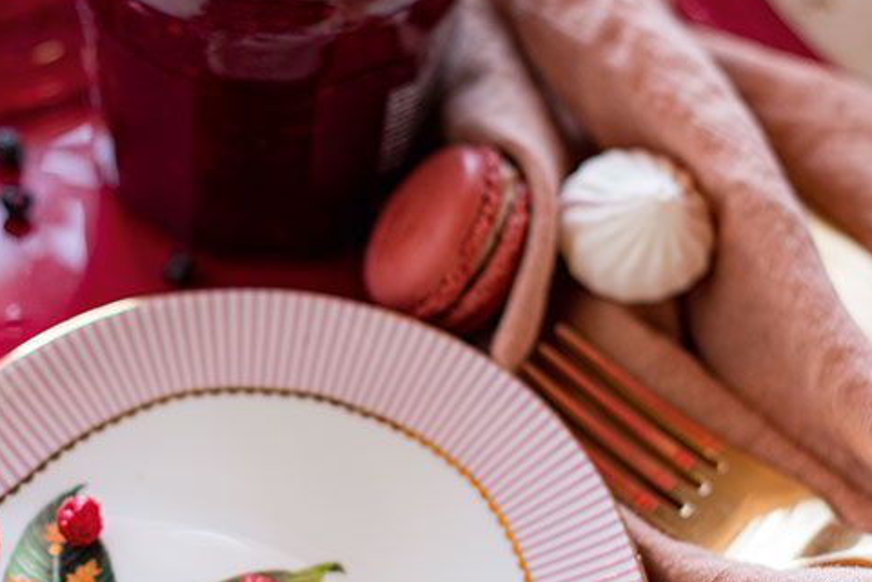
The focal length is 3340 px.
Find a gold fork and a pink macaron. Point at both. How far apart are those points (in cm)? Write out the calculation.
Gold fork: at (694, 470), depth ~ 63.6 cm
Pink macaron: at (451, 239), depth ~ 64.4 cm
Offset in the image plane ~ 6.4 cm
Depth offset = 64.4 - 63.6 = 0.8 cm
Straight-line distance = sqrt(offset in the image plane**2 + depth offset**2) = sqrt(6.4**2 + 0.8**2) = 6.4 cm
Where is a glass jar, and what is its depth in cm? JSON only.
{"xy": [267, 11], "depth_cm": 61.9}
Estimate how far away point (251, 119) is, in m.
0.643
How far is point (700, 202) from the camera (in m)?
0.651
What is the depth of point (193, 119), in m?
0.646
